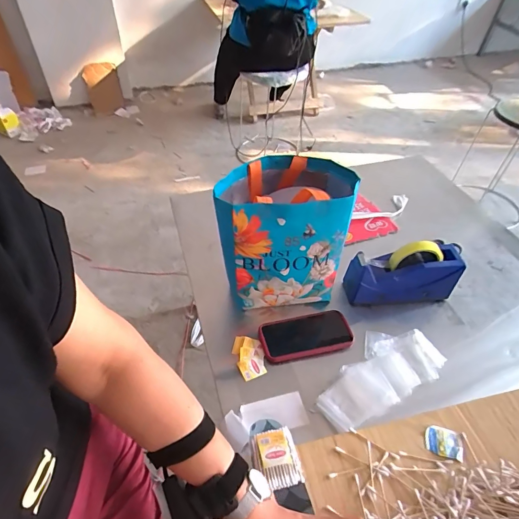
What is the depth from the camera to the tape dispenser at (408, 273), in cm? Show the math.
Opposite edges: (343, 277), (465, 269)
Real size parallel to the image plane ~ 23.9 cm
Apparent size = sqrt((465 - 343)**2 + (277 - 269)**2) = 122 px
Focal length ~ 360 px
Distance from the camera = focal length * real size / apparent size = 360 * 23.9 / 122 = 70.5 cm
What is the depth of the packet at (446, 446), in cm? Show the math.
Opposite edges: (424, 438), (464, 448)
Real size parallel to the image plane ~ 5.8 cm
Apparent size = sqrt((464 - 424)**2 + (448 - 438)**2) = 41 px
Distance from the camera = focal length * real size / apparent size = 360 * 5.8 / 41 = 50.9 cm
